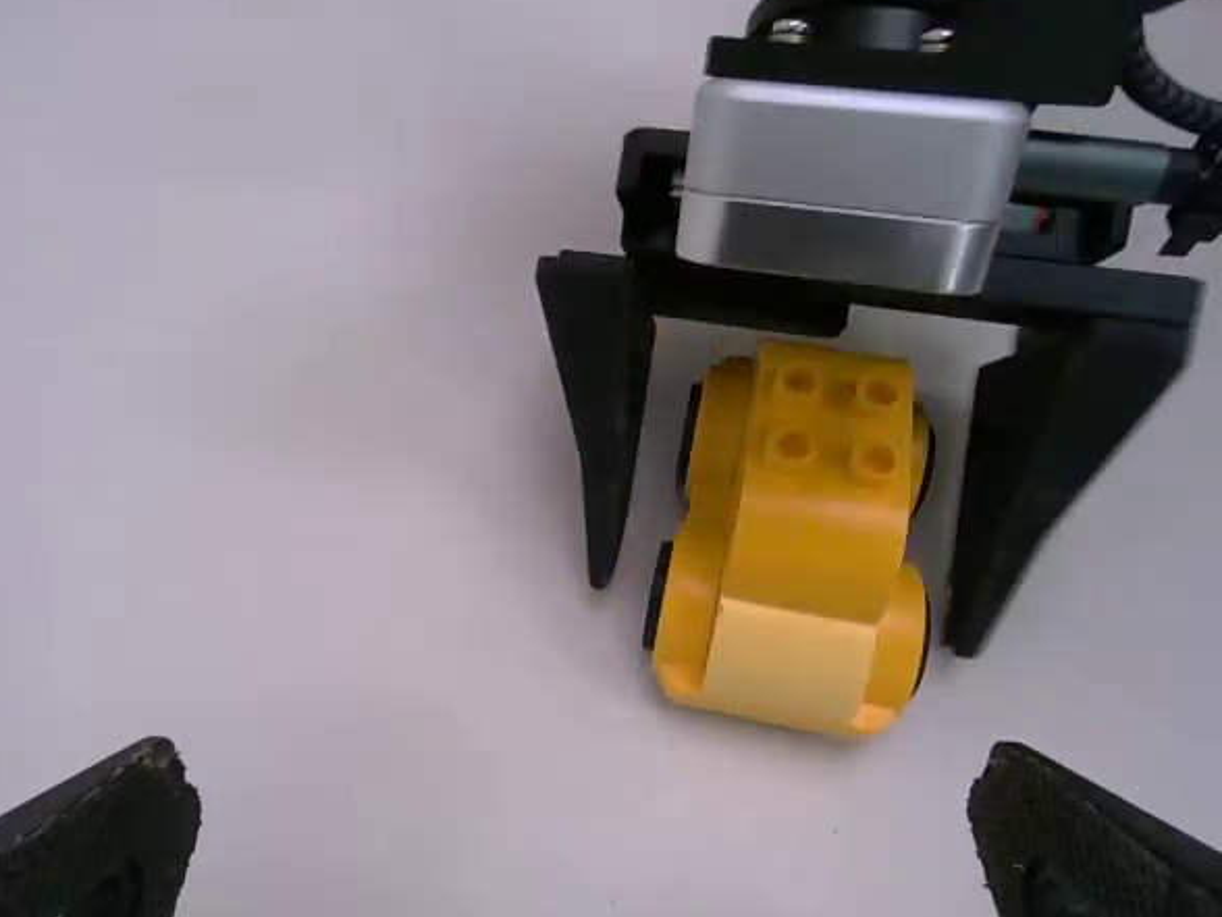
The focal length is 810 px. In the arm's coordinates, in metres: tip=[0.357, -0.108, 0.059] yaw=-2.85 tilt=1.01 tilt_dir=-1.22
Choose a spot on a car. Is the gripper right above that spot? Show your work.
Car: pixel (799, 535)
Spot straight below the gripper: (623, 881)
Gap right in the picture ≈ 0.040 m
Gap up in the picture ≈ 0.057 m
Picture right, in the arm's axes = (cos(yaw), sin(yaw)) = (cos(-2.85), sin(-2.85)) = (-0.958, -0.287)
Picture up, in the arm's axes = (-sin(yaw), cos(yaw)) = (0.287, -0.958)
Move = gap right × picture right + gap up × picture up = 0.040 × (-0.958, -0.287) + 0.057 × (0.287, -0.958) = (-0.022, -0.066) m
Target = tip + move = (0.357, -0.108) + (-0.022, -0.066) = (0.335, -0.174) m
Length of the move = √((-0.022)² + (-0.066)²) = 0.070 m
Lined up (within 0.02 m)? 0.070 ≥ 0.02, so no
